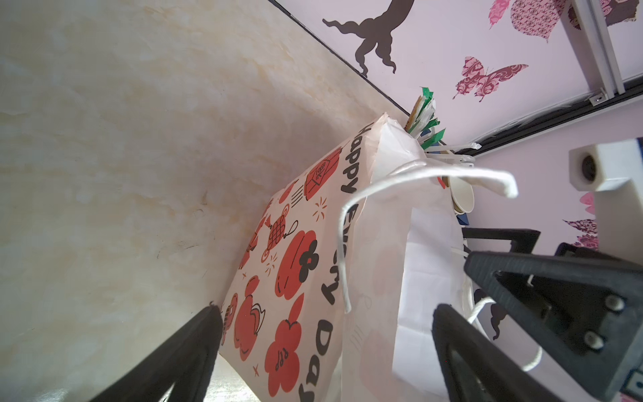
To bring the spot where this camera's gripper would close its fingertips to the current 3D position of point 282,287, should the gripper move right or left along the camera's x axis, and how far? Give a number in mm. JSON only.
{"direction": "left", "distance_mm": 34}

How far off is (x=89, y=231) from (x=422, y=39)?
0.764 metres

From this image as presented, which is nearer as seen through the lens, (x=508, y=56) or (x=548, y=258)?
(x=548, y=258)

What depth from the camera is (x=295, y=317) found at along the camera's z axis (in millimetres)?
153

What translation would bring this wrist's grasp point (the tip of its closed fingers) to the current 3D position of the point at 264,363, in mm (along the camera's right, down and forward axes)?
(-42, 63, 65)

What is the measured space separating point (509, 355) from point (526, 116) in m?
0.745

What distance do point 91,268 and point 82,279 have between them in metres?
0.011

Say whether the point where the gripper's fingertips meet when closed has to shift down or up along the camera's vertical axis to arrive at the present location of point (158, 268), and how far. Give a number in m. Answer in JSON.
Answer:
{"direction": "down", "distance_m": 0.037}

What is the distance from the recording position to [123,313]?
0.251 m

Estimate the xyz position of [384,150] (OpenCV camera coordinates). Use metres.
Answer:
(0.047, -0.031, 0.176)

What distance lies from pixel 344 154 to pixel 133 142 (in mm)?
284

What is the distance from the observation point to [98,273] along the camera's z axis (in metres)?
0.247

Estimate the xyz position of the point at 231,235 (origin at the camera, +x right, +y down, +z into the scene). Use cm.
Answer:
(-13.8, 6.0, 33.6)

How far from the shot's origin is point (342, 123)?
0.545 meters

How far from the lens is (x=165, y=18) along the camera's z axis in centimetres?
35.8

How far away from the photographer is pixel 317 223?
0.604ft

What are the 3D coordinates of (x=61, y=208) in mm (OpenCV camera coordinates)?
(-284, 16, 242)

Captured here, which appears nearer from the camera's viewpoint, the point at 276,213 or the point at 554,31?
the point at 276,213

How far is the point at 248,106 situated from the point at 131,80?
16.3 cm

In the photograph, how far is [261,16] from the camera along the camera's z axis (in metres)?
0.478

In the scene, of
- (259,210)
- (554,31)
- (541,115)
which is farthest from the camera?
(541,115)

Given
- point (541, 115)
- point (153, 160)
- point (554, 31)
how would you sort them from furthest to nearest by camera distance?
1. point (541, 115)
2. point (554, 31)
3. point (153, 160)

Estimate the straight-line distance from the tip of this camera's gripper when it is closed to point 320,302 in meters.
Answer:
0.045

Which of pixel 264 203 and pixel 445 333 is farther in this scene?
pixel 264 203

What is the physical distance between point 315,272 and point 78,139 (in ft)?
1.058

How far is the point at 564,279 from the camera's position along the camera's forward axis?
0.408ft

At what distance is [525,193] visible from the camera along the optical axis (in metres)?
0.767
